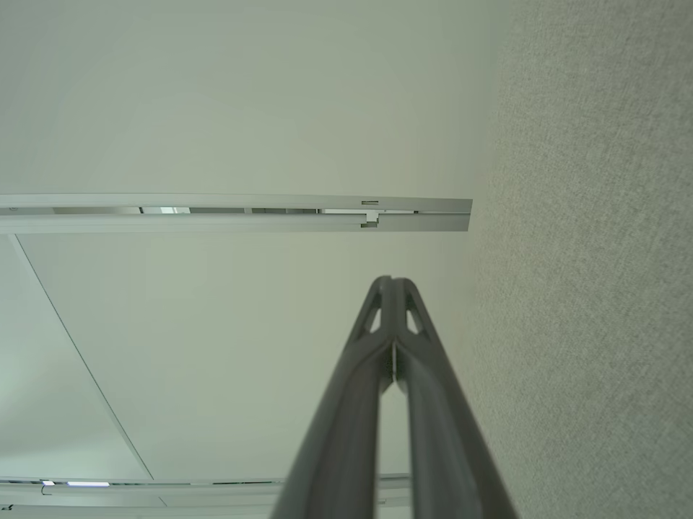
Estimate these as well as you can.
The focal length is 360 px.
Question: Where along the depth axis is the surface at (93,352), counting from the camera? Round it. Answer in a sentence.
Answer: Seen from the camera, the surface at (93,352) lies at a depth of 82 cm.

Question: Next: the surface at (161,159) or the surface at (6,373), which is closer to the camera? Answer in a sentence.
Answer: Between the surface at (161,159) and the surface at (6,373), the lens is nearest to the surface at (161,159).

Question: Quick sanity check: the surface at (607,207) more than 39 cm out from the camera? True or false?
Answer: false

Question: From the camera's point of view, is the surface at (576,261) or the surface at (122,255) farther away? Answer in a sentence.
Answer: In terms of distance to the camera, between the surface at (122,255) and the surface at (576,261) the larger belongs to the surface at (122,255).

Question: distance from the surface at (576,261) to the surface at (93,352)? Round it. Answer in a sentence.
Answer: The 3D distance between the surface at (576,261) and the surface at (93,352) comes to 95 cm.

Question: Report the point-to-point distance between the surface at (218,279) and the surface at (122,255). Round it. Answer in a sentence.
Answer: The surface at (218,279) and the surface at (122,255) are 18 cm apart.

